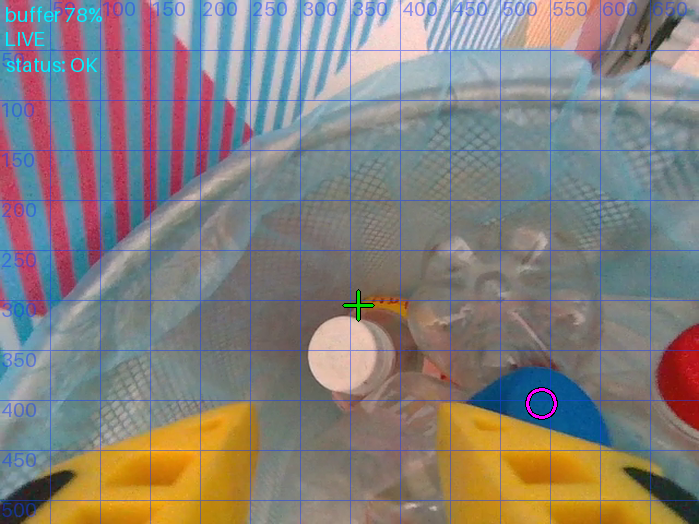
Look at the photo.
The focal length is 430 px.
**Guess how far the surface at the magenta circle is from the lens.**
0.105m

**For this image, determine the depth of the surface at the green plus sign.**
0.215m

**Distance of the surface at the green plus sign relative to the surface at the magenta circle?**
0.119m

